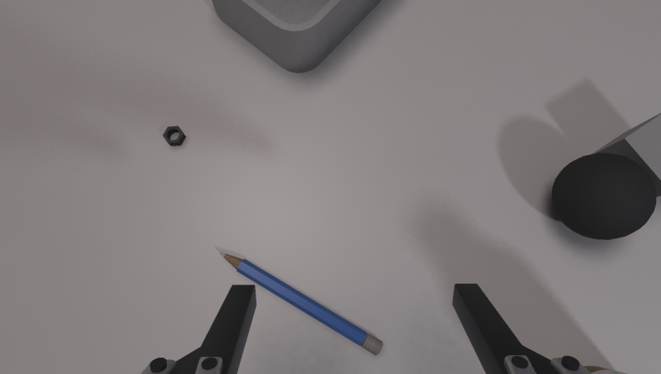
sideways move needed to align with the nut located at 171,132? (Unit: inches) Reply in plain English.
The side offset from the fingertips to the nut located at 171,132 works out to 5.0 inches left.
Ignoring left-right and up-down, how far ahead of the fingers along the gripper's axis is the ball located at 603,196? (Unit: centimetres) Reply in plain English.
Counting only the direction the gripper points, the ball located at 603,196 is ahead of the jaw tips by 8.2 centimetres.
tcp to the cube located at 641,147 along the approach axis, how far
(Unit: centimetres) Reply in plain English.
The forward offset of the cube located at 641,147 from the gripper's fingertips along the gripper's pointing direction is 10.9 centimetres.
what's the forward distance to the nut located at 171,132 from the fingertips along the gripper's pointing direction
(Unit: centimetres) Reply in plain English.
Along where the gripper points, the separation between its tips and the nut located at 171,132 is 15.0 centimetres.
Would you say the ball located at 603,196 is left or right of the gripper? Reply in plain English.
Horizontally, the ball located at 603,196 is offset from the gripper to the right.
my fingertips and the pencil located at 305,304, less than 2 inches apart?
No.
